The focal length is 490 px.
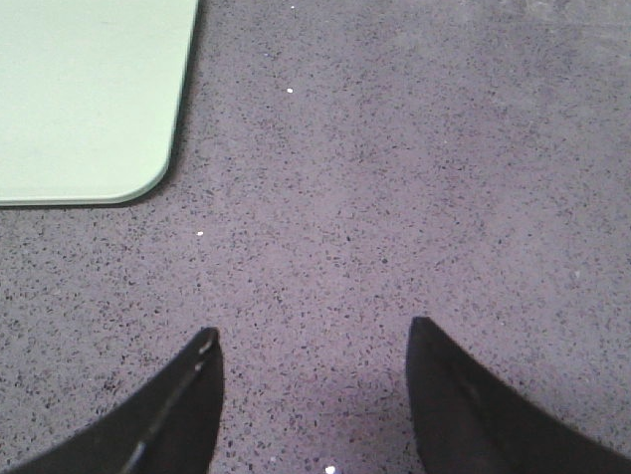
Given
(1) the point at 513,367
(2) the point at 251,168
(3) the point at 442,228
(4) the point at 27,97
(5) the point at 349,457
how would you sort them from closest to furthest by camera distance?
(5) the point at 349,457, (1) the point at 513,367, (3) the point at 442,228, (2) the point at 251,168, (4) the point at 27,97

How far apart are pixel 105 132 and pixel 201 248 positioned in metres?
0.126

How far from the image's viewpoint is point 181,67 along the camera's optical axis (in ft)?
1.244

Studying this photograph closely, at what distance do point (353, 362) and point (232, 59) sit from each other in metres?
0.271

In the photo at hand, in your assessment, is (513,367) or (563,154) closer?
(513,367)

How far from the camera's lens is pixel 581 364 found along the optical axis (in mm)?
267

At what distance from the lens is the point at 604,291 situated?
290 millimetres

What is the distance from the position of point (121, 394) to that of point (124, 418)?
205 mm

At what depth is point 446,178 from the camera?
336mm

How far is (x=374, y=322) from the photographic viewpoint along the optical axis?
0.280m

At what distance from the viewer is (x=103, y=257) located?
0.304 meters

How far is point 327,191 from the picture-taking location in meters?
0.330

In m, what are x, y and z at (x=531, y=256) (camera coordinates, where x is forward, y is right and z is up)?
(0.303, 0.132, -0.012)

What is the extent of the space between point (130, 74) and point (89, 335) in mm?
218

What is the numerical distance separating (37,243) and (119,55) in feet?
0.592

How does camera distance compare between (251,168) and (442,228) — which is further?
(251,168)

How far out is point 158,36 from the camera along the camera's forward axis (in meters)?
0.416

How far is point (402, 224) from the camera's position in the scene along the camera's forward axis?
315mm

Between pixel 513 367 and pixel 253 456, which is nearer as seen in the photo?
pixel 253 456

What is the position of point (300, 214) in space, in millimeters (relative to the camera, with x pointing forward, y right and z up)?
(320, -10, 15)

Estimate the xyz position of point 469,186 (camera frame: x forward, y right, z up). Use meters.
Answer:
(0.332, 0.104, 0.034)

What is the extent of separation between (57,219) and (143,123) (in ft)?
0.304

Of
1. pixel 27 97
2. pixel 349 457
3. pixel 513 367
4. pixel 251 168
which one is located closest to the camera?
pixel 349 457
